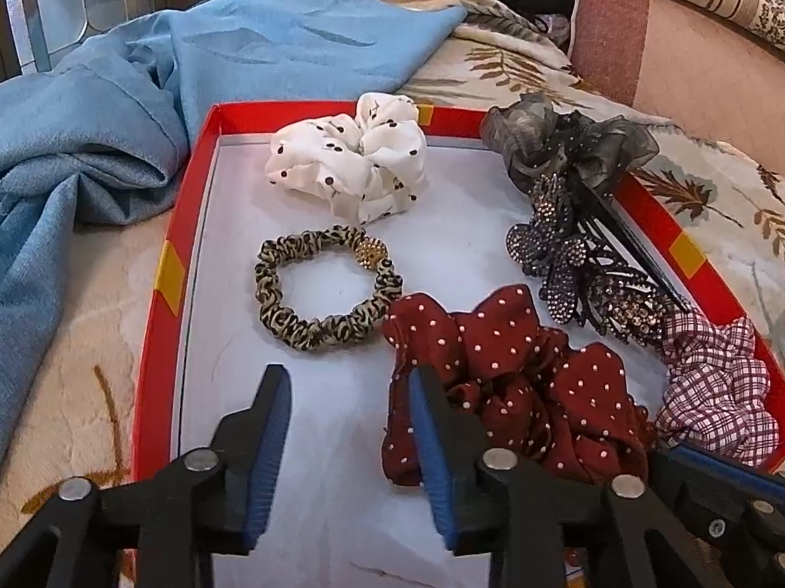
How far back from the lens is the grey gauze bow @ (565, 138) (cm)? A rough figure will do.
Estimated at 22 cm.
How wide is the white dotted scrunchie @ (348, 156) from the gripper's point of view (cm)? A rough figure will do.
roughly 7 cm
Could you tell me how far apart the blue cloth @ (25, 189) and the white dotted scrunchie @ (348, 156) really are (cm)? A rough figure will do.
17 cm or so.
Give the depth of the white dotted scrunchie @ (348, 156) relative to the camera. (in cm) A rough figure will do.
About 18 cm from the camera.
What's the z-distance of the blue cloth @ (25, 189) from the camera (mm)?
Estimated at 174 mm.
